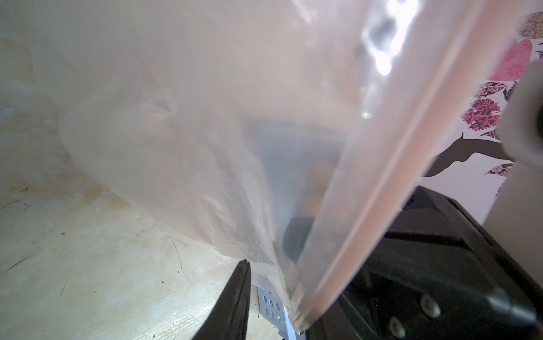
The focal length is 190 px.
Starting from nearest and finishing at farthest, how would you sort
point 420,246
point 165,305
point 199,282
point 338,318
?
1. point 338,318
2. point 420,246
3. point 165,305
4. point 199,282

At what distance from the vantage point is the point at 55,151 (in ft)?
0.620

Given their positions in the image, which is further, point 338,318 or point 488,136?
point 488,136

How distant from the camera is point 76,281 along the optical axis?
0.178m

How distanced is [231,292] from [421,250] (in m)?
0.081

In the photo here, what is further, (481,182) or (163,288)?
(481,182)

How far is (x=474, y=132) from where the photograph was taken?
561mm

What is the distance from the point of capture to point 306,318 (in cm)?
6.7

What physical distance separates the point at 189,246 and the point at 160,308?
6.4cm

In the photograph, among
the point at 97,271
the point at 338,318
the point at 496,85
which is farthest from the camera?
the point at 496,85

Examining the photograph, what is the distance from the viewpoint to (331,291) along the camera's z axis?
76mm

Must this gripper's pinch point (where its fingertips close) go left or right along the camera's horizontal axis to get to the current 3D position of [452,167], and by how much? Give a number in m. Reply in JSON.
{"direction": "right", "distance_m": 0.564}

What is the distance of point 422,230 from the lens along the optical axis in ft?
0.298

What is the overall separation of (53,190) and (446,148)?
0.878 metres

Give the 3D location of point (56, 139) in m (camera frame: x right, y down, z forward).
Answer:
(-0.220, -0.022, 0.192)

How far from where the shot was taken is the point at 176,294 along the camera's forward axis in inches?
8.81

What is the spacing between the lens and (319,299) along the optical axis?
0.068m

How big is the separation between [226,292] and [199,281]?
20.9 cm

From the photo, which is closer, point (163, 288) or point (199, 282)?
point (163, 288)

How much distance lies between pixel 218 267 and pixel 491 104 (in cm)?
79.9

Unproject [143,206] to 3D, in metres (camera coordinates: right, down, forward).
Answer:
(-0.155, 0.048, 0.226)

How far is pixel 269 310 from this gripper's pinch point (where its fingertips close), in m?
0.204

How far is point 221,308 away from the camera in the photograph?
0.214 feet

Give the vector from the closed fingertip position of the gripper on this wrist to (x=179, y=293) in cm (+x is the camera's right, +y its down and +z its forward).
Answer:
(-11.2, 9.4, 13.0)

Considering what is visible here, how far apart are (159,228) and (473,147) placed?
81.2 centimetres

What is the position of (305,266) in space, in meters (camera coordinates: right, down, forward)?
(0.015, 0.045, 0.089)

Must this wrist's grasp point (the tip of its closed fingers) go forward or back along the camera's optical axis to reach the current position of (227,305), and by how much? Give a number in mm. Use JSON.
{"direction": "back", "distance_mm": 29}
